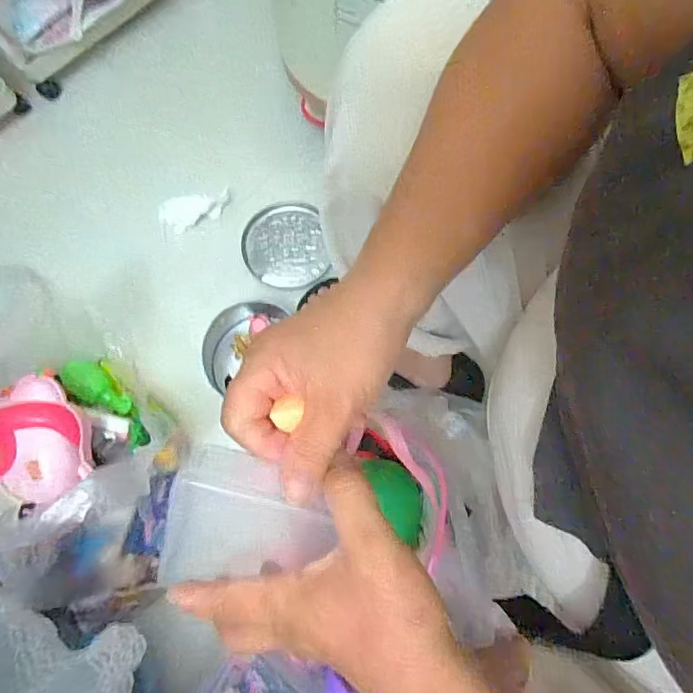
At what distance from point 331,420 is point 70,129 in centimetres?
87.4

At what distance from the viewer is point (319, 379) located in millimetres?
236

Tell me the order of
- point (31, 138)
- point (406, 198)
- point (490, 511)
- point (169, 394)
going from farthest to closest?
point (31, 138) > point (169, 394) > point (490, 511) > point (406, 198)

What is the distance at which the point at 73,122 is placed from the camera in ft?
2.823

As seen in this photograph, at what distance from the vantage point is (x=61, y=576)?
54.2cm

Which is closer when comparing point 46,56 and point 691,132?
point 691,132

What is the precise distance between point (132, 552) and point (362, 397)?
475 mm

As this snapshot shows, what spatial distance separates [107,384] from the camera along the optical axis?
2.182 ft

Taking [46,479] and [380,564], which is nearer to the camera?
[380,564]

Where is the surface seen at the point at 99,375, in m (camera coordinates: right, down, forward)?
(-0.320, 0.038, 0.664)

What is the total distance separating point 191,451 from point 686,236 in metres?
0.580

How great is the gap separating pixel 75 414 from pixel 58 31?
0.658 meters

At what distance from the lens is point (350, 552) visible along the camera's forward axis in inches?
8.79

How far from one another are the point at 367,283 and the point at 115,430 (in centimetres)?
51.5

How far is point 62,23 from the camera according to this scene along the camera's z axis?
0.838 meters

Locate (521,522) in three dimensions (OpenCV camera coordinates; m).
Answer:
(0.119, 0.120, 0.337)

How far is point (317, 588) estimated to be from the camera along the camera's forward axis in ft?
0.746

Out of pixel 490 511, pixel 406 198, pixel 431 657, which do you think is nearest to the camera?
pixel 431 657

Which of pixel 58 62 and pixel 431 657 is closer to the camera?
pixel 431 657

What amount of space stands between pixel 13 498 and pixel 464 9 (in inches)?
24.04

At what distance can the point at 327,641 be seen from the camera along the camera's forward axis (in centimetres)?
22.3

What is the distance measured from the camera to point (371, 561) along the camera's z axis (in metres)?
0.221

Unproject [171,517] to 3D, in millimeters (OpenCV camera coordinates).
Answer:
(-208, 204, 607)
